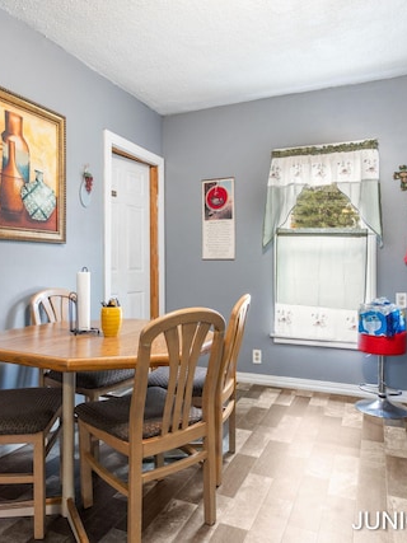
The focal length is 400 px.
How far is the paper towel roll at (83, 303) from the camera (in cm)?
203.7
